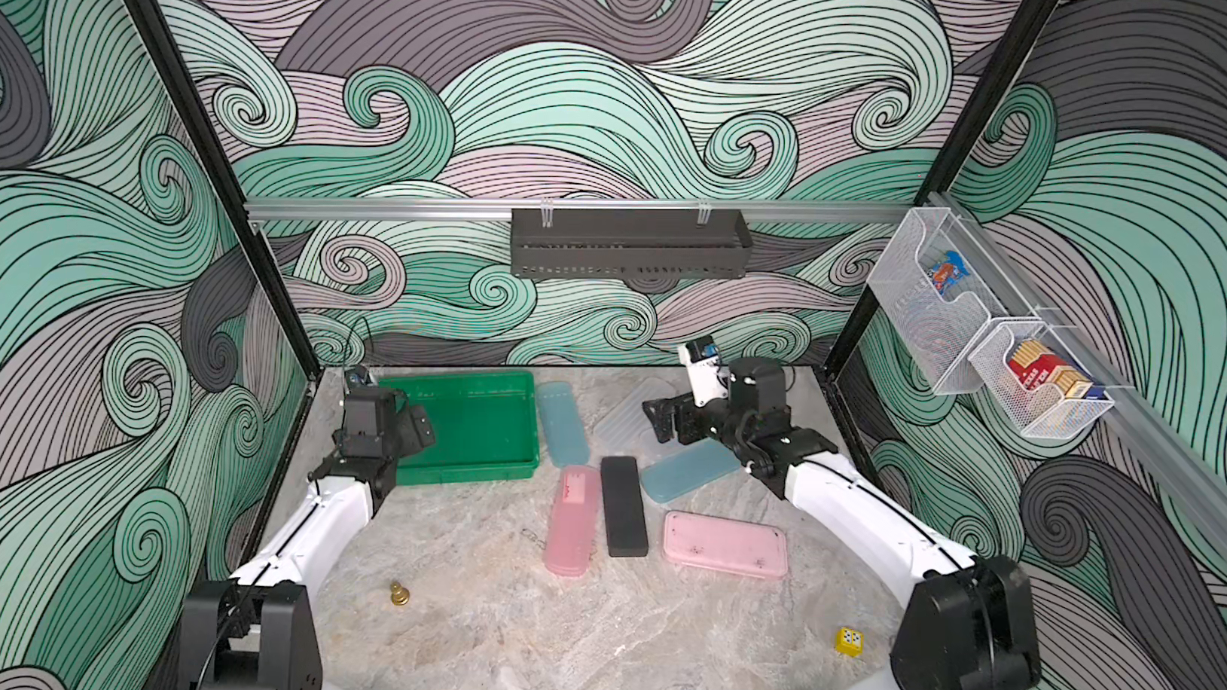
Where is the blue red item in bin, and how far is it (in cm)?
(942, 273), 85.7 cm
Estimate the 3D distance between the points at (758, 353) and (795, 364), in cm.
9.0
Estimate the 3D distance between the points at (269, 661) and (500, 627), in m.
0.483
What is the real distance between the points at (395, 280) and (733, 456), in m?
0.769
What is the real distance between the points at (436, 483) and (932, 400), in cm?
90.1
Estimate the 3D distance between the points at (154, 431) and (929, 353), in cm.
115.0
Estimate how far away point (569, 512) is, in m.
1.007
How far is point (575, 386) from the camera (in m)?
1.208
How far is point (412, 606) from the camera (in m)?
0.893
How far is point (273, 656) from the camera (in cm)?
43.1
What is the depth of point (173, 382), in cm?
82.2
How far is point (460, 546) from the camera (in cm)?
96.5
